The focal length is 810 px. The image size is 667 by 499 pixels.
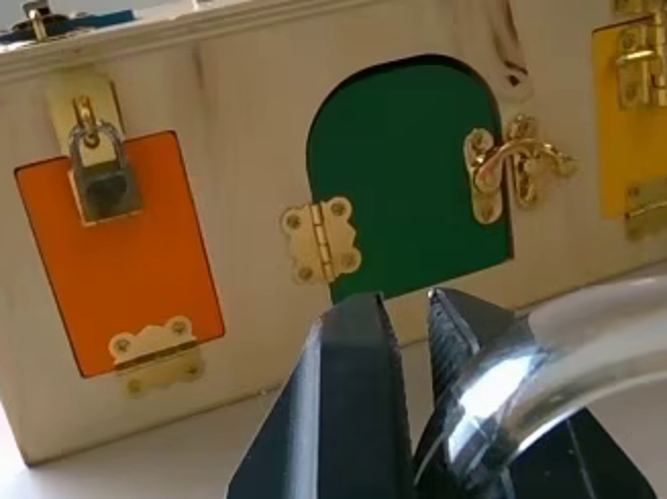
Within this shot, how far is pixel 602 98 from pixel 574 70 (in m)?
0.017

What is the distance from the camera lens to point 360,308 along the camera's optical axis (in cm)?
8.5

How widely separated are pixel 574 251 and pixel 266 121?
130mm

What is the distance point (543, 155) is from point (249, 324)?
0.118m

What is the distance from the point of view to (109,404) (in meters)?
0.262

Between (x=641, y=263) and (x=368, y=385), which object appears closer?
(x=368, y=385)

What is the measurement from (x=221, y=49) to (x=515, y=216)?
0.120 meters

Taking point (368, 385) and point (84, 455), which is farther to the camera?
point (84, 455)

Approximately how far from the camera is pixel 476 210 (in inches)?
11.03

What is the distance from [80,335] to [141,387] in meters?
0.028

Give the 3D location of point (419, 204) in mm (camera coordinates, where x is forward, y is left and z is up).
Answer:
(273, -29, 15)

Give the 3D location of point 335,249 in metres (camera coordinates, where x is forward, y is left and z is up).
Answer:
(0.268, -0.001, 0.000)

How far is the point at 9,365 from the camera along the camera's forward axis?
0.248 m

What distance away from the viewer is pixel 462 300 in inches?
3.53

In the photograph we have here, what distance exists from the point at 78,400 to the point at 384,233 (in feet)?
0.375

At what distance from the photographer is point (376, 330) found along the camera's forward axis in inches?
3.14

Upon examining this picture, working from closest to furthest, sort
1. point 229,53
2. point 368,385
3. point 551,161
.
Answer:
point 368,385 < point 229,53 < point 551,161

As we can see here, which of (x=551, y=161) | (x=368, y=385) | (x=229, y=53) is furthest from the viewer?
(x=551, y=161)

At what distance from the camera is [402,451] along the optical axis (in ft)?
0.215

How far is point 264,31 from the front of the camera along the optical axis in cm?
23.6

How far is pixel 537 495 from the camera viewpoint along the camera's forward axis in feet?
0.209

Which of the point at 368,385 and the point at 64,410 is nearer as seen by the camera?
the point at 368,385

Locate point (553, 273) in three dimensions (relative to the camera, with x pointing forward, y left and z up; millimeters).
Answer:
(301, -82, -9)
